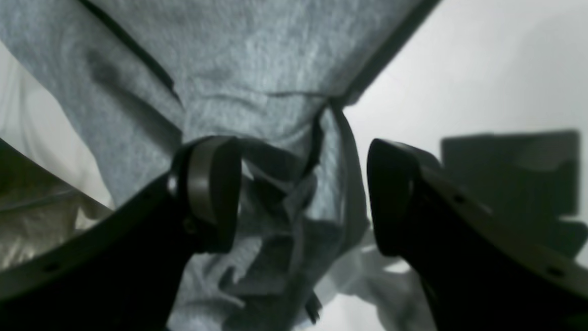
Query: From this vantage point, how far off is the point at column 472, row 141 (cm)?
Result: 10.3 cm
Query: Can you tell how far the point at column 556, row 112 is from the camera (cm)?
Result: 9.1 cm
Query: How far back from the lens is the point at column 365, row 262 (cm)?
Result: 13.1 cm
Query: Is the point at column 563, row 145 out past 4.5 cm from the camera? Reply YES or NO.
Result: YES
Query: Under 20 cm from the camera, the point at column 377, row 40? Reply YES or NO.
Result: YES
